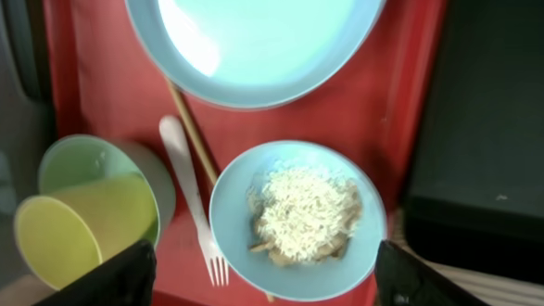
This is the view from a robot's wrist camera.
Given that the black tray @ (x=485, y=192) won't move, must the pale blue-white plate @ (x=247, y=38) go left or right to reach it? Right
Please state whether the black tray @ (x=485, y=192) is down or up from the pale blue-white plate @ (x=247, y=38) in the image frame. Down
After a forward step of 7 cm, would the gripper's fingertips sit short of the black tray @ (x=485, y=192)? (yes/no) Yes
